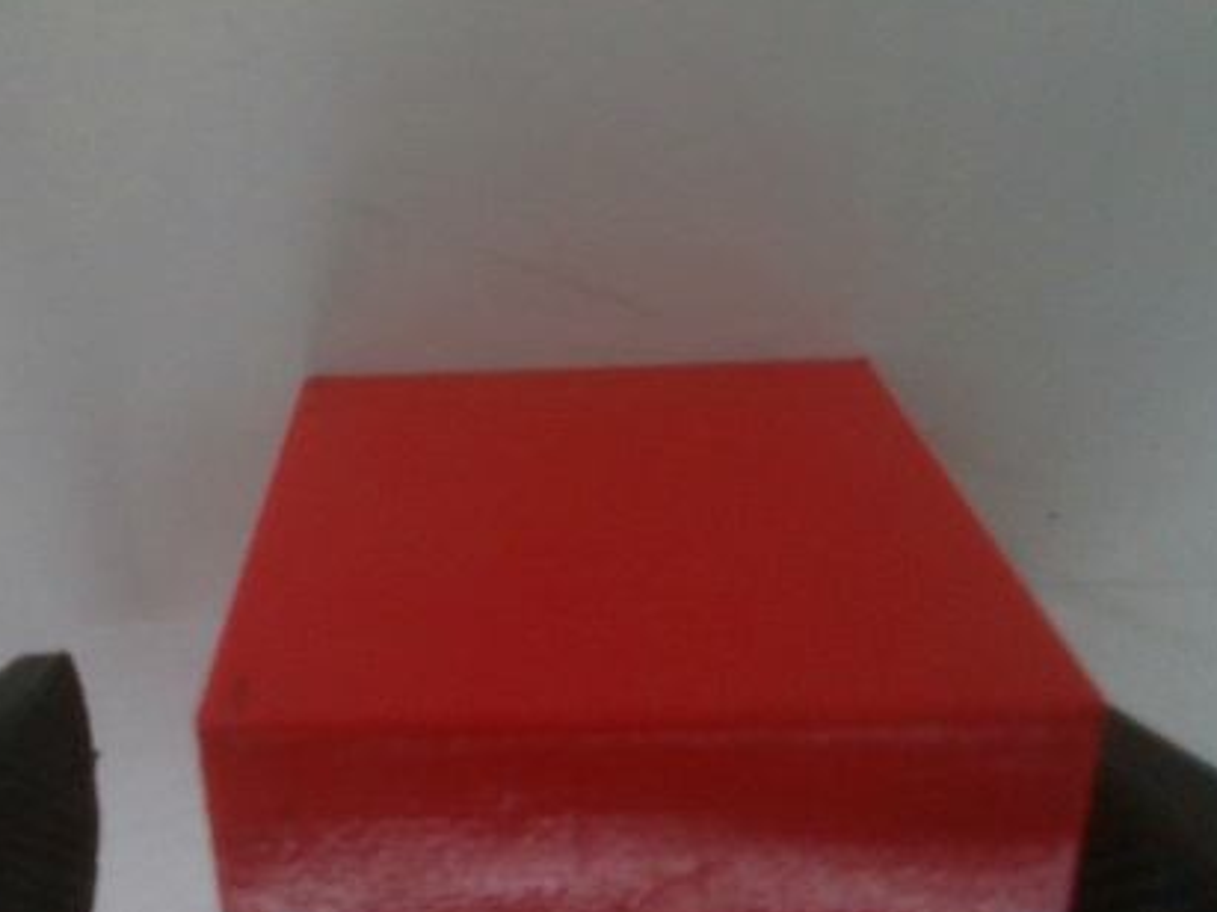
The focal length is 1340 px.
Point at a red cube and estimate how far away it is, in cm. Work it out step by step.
Position in the image: (638, 611)
Opposite edges: (220, 645), (1061, 645)
Size in the image = 1061 - 220 = 841 px
True size ≈ 5.2 cm
Depth = focal length · true size / size in the image = 1340 · 5.2 / 841 = 8.3 cm
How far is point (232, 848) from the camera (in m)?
0.078
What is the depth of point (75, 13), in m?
0.109
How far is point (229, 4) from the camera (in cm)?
10.8
